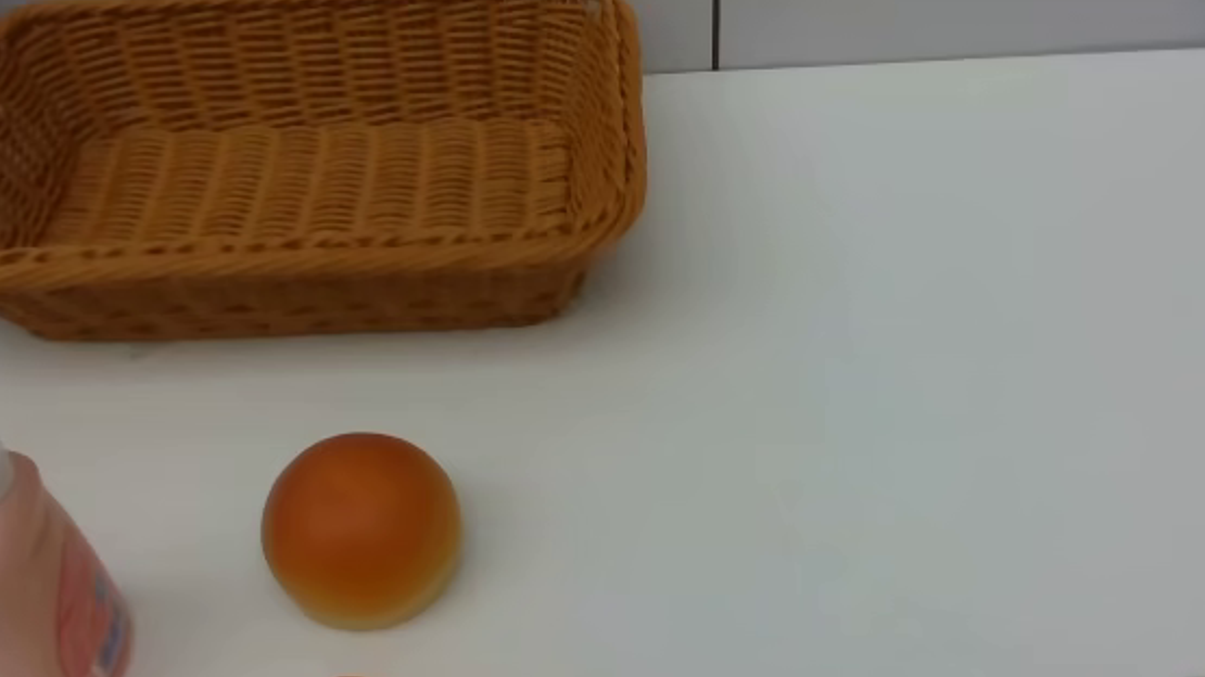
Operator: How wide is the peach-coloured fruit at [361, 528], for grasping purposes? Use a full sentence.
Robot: To fit around the peach-coloured fruit at [361, 528], the fingers should spread 0.065 meters.
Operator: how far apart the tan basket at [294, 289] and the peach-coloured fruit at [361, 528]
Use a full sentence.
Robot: The estimated distance from the peach-coloured fruit at [361, 528] to the tan basket at [294, 289] is 0.130 meters.
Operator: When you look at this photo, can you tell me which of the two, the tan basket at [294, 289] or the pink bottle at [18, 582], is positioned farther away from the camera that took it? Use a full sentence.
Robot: In terms of distance to the camera, between the tan basket at [294, 289] and the pink bottle at [18, 582] the larger belongs to the tan basket.
